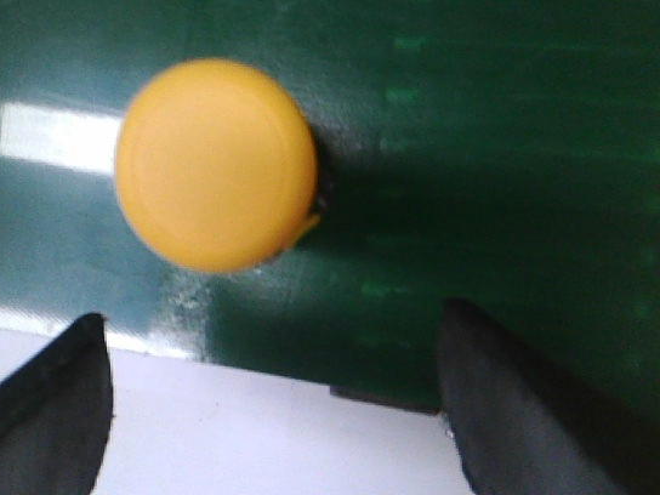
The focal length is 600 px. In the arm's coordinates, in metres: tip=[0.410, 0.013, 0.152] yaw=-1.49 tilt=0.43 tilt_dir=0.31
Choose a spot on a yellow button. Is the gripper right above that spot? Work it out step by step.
Yellow button: pixel (216, 166)
Spot straight below the gripper: (303, 306)
Offset right in the image ≈ -0.009 m
Offset up in the image ≈ 0.036 m
Image right, in the arm's axes = (cos(yaw), sin(yaw)) = (cos(-1.49), sin(-1.49)) = (0.081, -0.997)
Image up, in the arm's axes = (-sin(yaw), cos(yaw)) = (0.997, 0.081)
Move = offset right × image right + offset up × image up = -0.009 × (0.081, -0.997) + 0.036 × (0.997, 0.081) = (0.035, 0.012) m
Goal = tip + move = (0.410, 0.013) + (0.035, 0.012) = (0.445, 0.025) m
Length of the move = √(0.035² + 0.012²) = 0.037 m
Lined up (within 0.02 m)? 0.037 ≥ 0.02, so no
